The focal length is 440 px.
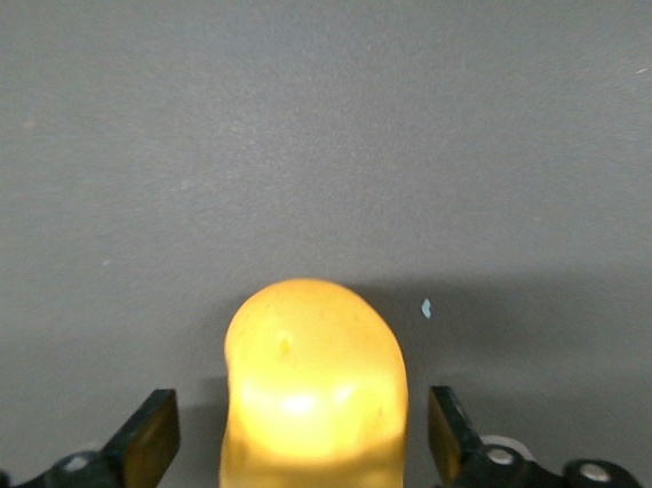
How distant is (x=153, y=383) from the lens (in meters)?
0.18

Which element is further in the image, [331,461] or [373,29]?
[373,29]

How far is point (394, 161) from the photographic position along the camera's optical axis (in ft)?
0.56

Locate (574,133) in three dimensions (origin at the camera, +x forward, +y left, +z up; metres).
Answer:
(0.170, -0.096, 0.043)

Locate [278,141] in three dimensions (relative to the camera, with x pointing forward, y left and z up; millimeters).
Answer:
(174, 18, 40)

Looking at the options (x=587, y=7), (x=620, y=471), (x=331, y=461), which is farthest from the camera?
(x=587, y=7)

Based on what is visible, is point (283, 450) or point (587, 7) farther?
point (587, 7)

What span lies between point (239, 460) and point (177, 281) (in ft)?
0.25

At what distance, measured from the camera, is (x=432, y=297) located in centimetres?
17.2

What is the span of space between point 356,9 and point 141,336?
154 mm

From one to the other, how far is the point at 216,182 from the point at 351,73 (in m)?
0.07

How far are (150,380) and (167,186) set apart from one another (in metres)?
0.08

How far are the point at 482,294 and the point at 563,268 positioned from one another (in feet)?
0.11

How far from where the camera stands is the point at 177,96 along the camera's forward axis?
17.5 cm

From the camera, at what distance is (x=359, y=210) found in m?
0.17

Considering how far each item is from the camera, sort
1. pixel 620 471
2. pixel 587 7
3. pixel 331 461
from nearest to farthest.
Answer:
1. pixel 620 471
2. pixel 331 461
3. pixel 587 7

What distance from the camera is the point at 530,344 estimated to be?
6.74 inches

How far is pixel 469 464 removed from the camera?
4.07 inches

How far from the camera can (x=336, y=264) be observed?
17.3 cm

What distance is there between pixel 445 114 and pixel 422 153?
0.69 inches

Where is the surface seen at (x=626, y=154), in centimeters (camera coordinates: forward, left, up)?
(16.9, -11.7, 3.5)

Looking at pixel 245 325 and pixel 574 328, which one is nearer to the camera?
pixel 245 325

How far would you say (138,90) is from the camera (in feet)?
0.57
